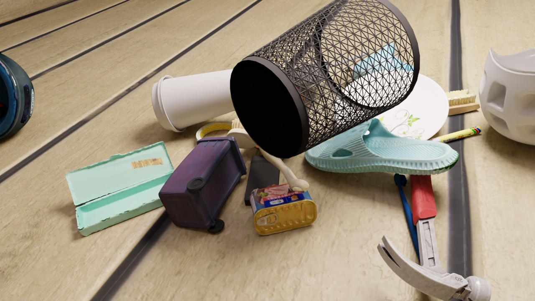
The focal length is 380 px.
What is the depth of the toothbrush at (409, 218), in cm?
59.3
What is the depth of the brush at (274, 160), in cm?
67.6
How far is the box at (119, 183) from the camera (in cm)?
70.2
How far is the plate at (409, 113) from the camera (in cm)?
81.5
